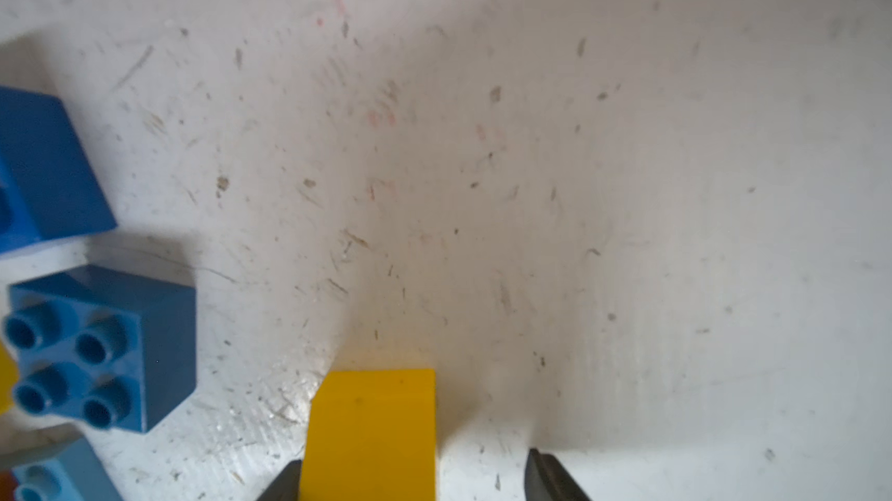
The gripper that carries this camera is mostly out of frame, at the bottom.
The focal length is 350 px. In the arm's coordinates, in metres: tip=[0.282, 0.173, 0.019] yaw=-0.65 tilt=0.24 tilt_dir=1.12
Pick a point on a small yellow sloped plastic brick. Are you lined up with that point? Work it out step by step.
Small yellow sloped plastic brick: at (372, 464)
Spot straight below the gripper: (417, 481)
Error right in the picture ≈ -0.008 m
Error up in the picture ≈ 0.018 m
Picture right, in the arm's axes = (cos(yaw), sin(yaw)) = (cos(-0.65), sin(-0.65)) = (0.796, -0.605)
Picture up, in the arm's axes = (-sin(yaw), cos(yaw)) = (0.605, 0.796)
Move = error right × picture right + error up × picture up = -0.008 × (0.796, -0.605) + 0.018 × (0.605, 0.796) = (0.005, 0.019) m
Target = tip + move = (0.282, 0.173) + (0.005, 0.019) = (0.287, 0.192) m
Length of the move = √(0.005² + 0.019²) = 0.01965 m
Lined up (within 0.02 m)? 0.01965 < 0.02, so yes
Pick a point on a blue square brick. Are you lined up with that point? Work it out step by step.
Blue square brick: at (102, 350)
Spot straight below the gripper: (417, 481)
Error right in the picture ≈ -0.074 m
Error up in the picture ≈ 0.037 m
Picture right, in the arm's axes = (cos(yaw), sin(yaw)) = (cos(-0.65), sin(-0.65)) = (0.796, -0.605)
Picture up, in the arm's axes = (-sin(yaw), cos(yaw)) = (0.605, 0.796)
Move = error right × picture right + error up × picture up = -0.074 × (0.796, -0.605) + 0.037 × (0.605, 0.796) = (-0.037, 0.074) m
Target = tip + move = (0.282, 0.173) + (-0.037, 0.074) = (0.245, 0.247) m
Length of the move = √((-0.037)² + 0.074²) = 0.083 m
Lined up (within 0.02 m)? 0.083 ≥ 0.02, so no
